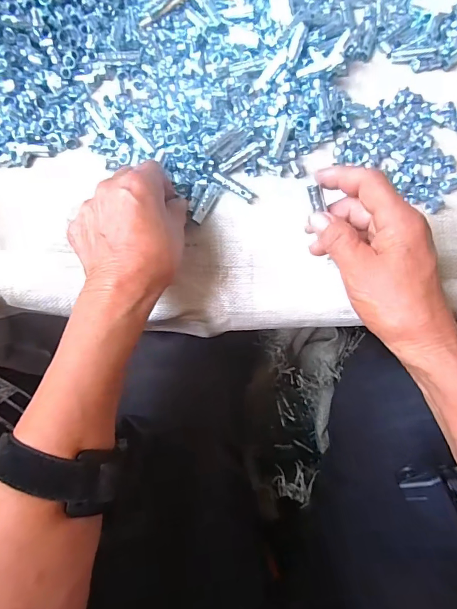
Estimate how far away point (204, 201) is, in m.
0.346
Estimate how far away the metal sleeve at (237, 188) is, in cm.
35.1
